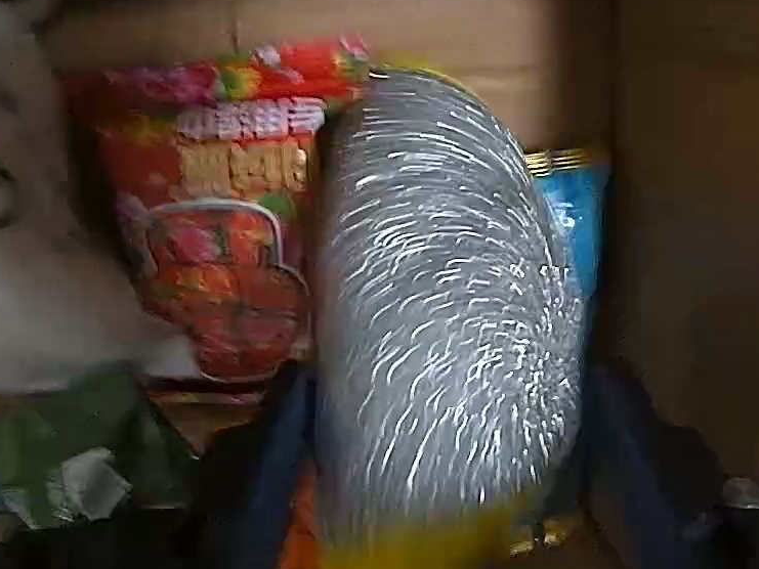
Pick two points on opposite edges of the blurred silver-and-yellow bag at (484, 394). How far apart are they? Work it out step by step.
True span: about 4.8 cm
Endpoints: (316, 387), (579, 399)
Span in the image = sqrt((579 - 316)^2 + (399 - 387)^2) = 263 px
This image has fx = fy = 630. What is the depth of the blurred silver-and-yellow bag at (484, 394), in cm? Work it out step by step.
Depth = focal length * true span / span in the image = 630 * 4.8 / 263 = 11.5 cm
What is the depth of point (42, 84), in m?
0.13
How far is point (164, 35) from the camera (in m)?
0.17
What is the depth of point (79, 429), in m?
0.16
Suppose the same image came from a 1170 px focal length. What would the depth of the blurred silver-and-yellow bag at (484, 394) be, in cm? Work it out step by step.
Depth = focal length * true span / span in the image = 1170 * 4.8 / 263 = 21.4 cm
